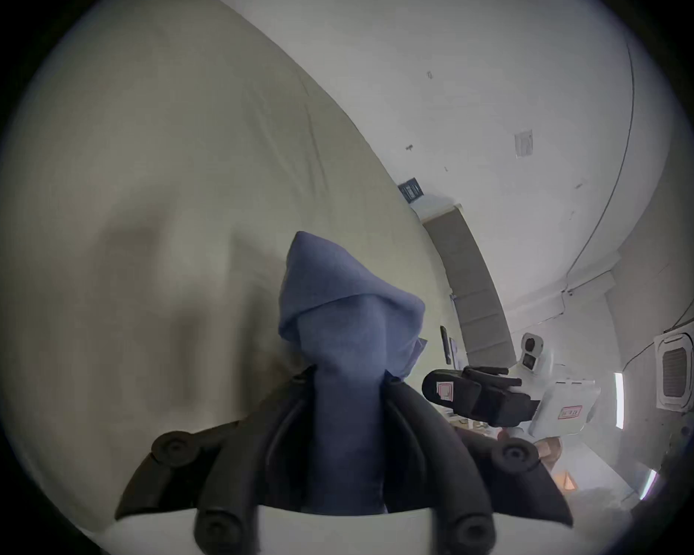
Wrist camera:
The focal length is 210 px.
- Depth reading at the point at x=317, y=170? Reply in plain English.
- The camera sees the point at x=317, y=170 at a depth of 28.1 centimeters.
- Distance from the point at x=306, y=211 to the point at x=471, y=266? Reply in plain English.
- distance from the point at x=471, y=266 to the point at x=306, y=211 is roughly 122.0 centimeters
- Is the point at x=471, y=266 nearer the camera than the point at x=256, y=233, or is it the reverse? Reply in plain English.
- In the depth comparison of the point at x=471, y=266 and the point at x=256, y=233, the closer one is the point at x=256, y=233.
